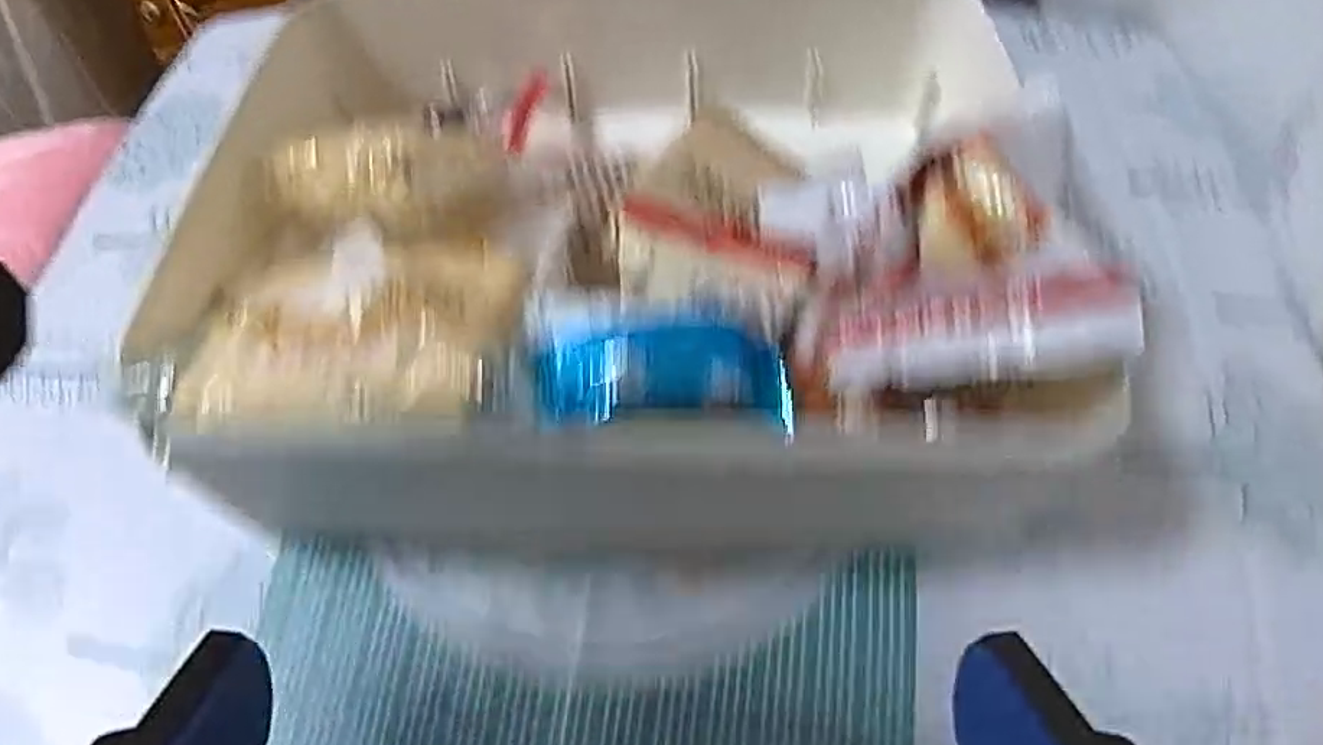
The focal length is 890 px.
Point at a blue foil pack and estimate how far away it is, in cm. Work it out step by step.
Pixel: (596, 376)
Endpoints: (532, 369), (786, 377)
Apparent size = √((786 − 532)² + (377 − 369)²) = 254 px
Physical size ≈ 7.6 cm
Depth = focal length × physical size / apparent size = 890 × 7.6 / 254 = 26.6 cm
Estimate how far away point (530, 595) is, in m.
0.302
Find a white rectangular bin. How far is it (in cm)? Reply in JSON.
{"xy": [869, 57], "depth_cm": 39.2}
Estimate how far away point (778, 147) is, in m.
0.414
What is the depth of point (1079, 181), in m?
0.396
